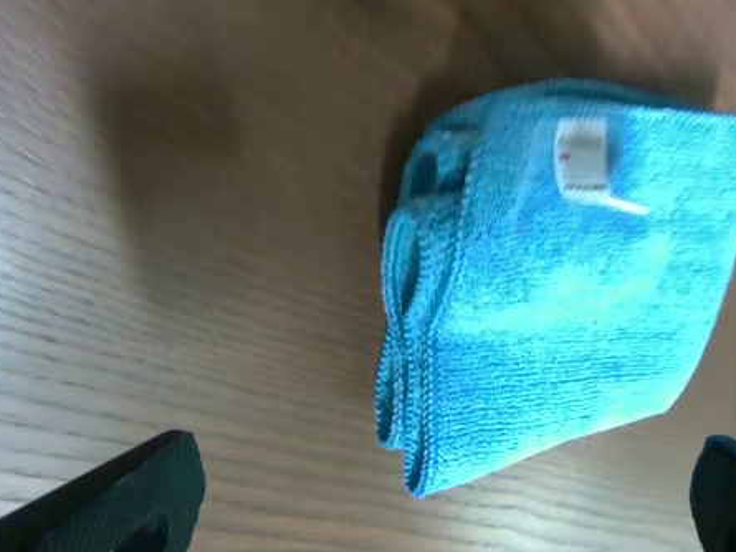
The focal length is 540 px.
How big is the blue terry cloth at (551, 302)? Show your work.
Physical span ≈ 13.2 cm
Edges: (518, 461), (599, 82)
Span in pixels = √((599 − 518)² + (461 − 82)²) = 388 px
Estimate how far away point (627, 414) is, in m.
0.212
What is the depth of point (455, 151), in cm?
14.6
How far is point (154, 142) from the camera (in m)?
0.136
